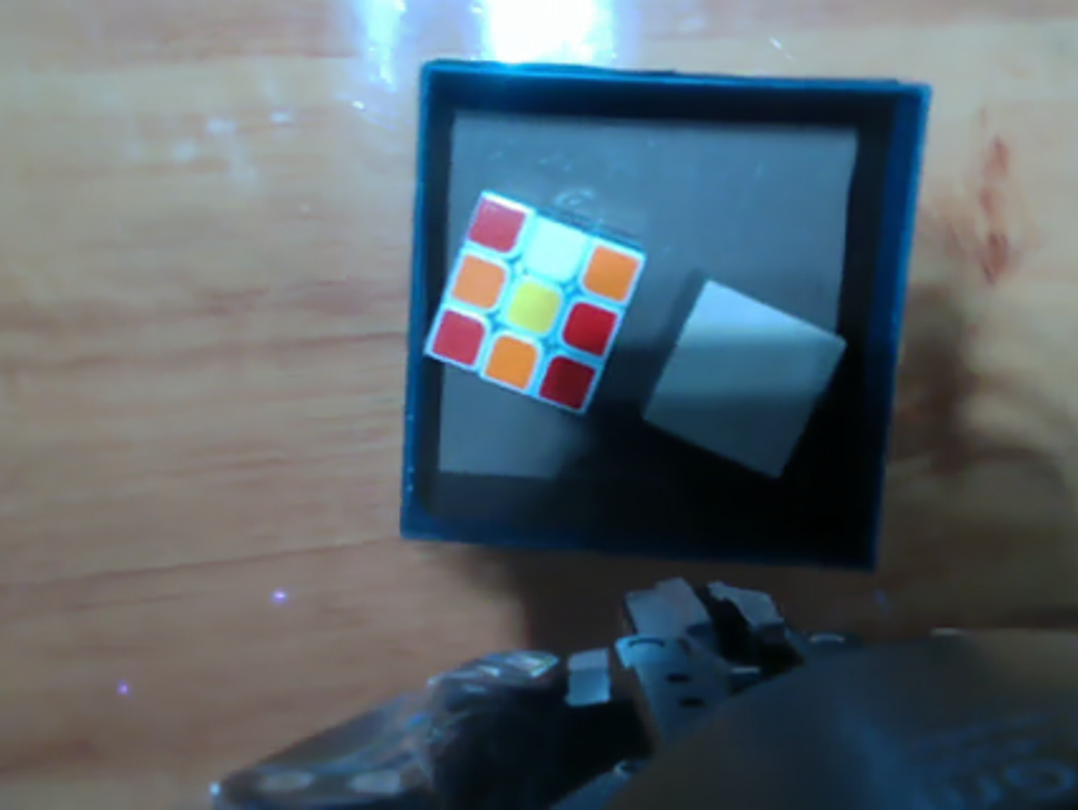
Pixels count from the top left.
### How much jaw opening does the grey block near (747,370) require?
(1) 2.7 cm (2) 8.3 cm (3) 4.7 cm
3

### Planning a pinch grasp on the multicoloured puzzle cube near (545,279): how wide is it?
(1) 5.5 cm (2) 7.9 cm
1

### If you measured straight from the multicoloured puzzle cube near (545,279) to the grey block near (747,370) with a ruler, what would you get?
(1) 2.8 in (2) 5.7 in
1

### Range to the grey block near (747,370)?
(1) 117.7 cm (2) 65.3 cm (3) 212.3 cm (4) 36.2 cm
4

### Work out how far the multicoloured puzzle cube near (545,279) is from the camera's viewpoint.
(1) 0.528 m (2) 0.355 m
2

